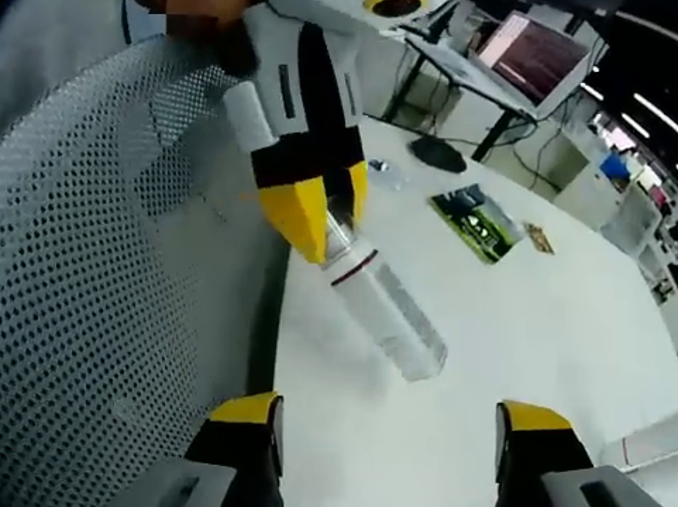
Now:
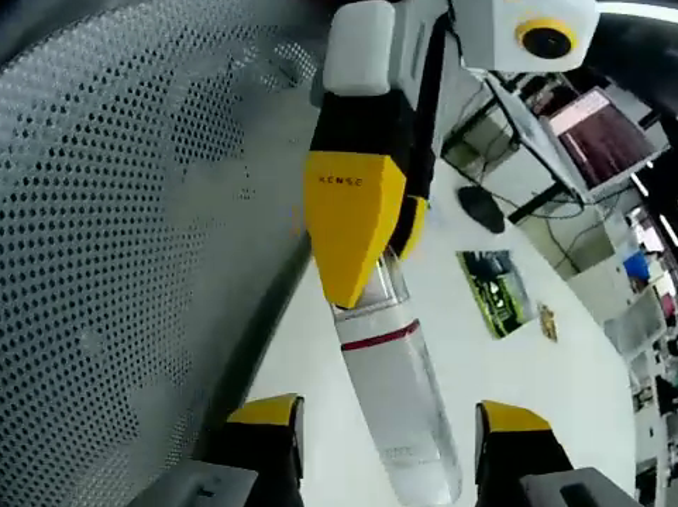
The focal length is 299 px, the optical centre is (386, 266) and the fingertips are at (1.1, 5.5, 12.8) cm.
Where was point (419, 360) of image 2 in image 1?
[376, 279]
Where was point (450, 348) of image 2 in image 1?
[448, 284]
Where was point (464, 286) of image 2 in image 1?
[443, 226]
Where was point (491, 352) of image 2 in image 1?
[489, 277]
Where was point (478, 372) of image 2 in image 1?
[482, 298]
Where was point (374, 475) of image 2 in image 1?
[407, 402]
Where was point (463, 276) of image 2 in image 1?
[439, 218]
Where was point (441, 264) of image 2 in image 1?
[416, 213]
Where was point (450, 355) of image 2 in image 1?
[450, 290]
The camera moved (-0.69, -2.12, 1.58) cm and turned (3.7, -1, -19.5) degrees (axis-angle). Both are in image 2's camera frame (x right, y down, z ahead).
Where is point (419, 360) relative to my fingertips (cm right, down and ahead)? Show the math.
In image 1: (376, 279)
Lens distortion: small
Without the rotation = (376, 279) rotated by (-3.7, 1, 19.5) degrees = (374, 295)
Shift in y = 295 - 360 = -65 px
Pixels from centre = 295 - 266 = 29 px
Depth = (focal length × move down - pixels from centre × move ahead) / shift = (299 × (-2.12) - 29 × 1.58) / (-65) = (-633.88 - 45.82) / (-65) = -679.7 / (-65) = 10.5 cm
Right of the camera = (x - centre x) × depth / focal length = (419 - 386) × 10.5 / 299 = 1.2 cm
Down from the camera = (y - centre y) × depth / focal length = (360 - 266) × 10.5 / 299 = 3.3 cm
From the fingertips = (right, down, depth) - fingertips = (1.2, 3.3, 10.5) - (1.1, 5.5, 12.8) = (0.1, -2.2, -2.3) cm
Is that point where the fingertips would close? no
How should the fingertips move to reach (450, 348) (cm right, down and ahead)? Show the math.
In image 1: (448, 284)
Lens distortion: too large to triangulate
Depth by eye ≈ 27.0 cm
Right of the camera ≈ 6.0 cm
Down from the camera ≈ 7.8 cm
From the fingertips = (right, down, depth) - fingertips = (6.0, 7.8, 27.0) - (1.1, 5.5, 12.8) = (4.9, 2.3, 14.2) cm
Is that point where the fingertips would close? no
